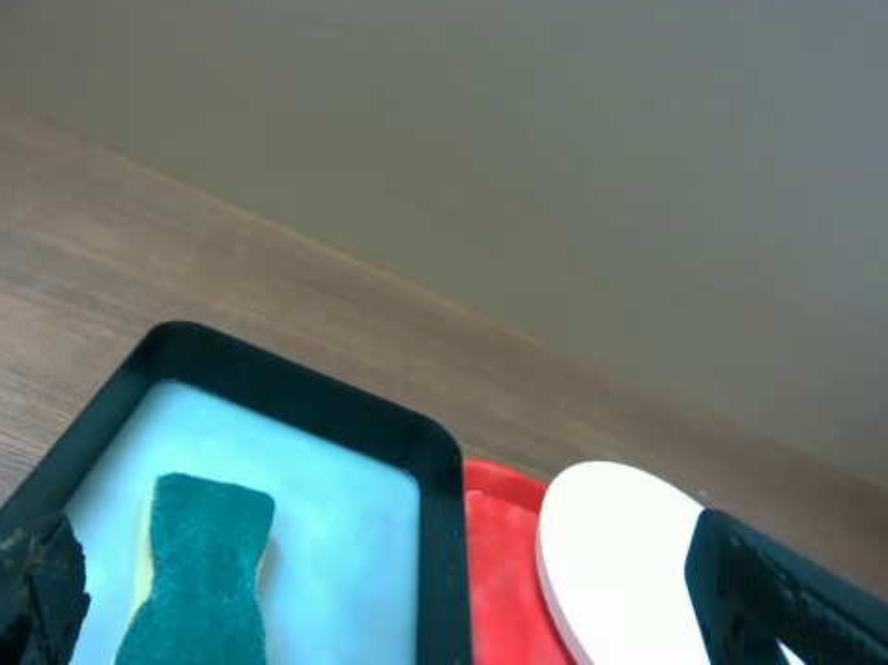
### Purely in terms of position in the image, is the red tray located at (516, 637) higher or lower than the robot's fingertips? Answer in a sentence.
In the image, the red tray located at (516, 637) appears lower than the robot's fingertips.

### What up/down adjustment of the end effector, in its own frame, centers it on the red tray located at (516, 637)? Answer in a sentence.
It's 20.7 centimeters down.

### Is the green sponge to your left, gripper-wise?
Yes

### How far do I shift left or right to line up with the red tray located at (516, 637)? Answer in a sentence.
I'd say 6.8 centimeters right.

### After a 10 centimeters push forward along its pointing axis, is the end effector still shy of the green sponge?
No

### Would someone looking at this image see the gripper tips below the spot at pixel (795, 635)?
No.

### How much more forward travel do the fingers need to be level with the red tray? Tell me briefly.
13.9 centimeters ahead.

